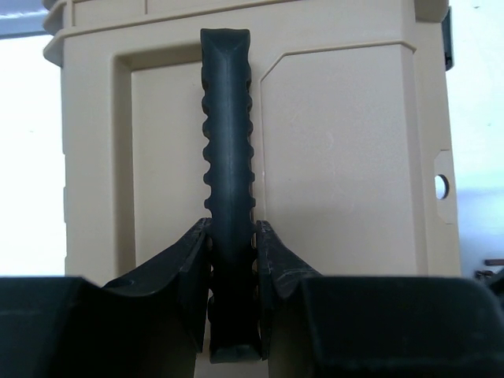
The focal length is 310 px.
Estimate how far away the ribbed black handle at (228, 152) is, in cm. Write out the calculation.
Physical span: about 13.2 cm
Opposite edges: (224, 29), (235, 361)
Span in pixels = sqrt((235 - 224)^2 + (361 - 29)^2) = 332 px
Depth = focal length * physical span / span in pixels = 310 * 13.2 / 332 = 12.3 cm
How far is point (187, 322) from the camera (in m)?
0.09
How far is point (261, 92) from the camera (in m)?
0.17
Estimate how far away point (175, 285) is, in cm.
7.3
